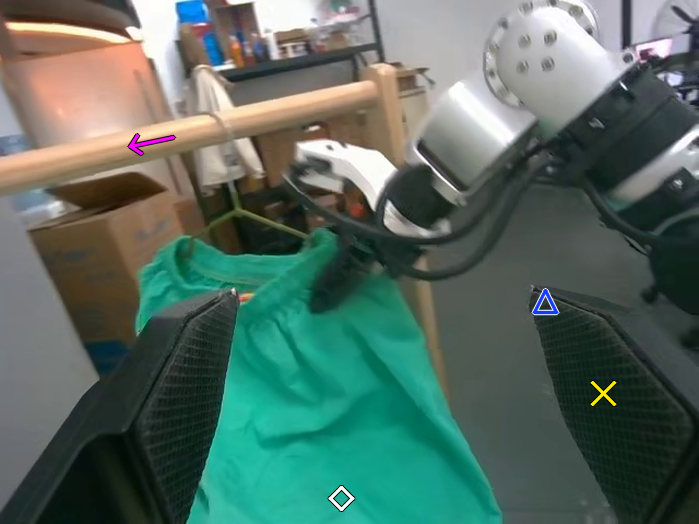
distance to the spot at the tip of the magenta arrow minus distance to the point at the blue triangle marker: 9.2 in
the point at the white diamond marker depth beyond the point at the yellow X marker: 9.3 in
